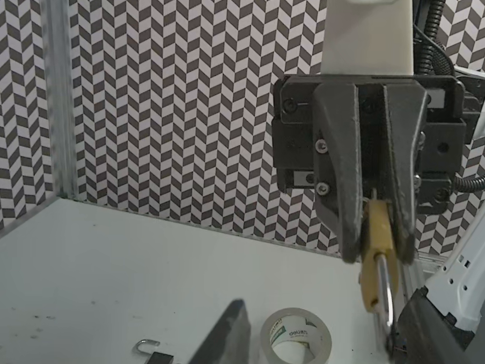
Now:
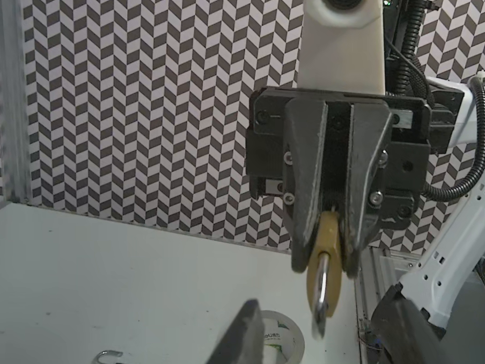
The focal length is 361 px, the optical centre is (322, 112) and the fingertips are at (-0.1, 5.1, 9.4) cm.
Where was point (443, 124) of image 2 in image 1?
[469, 111]
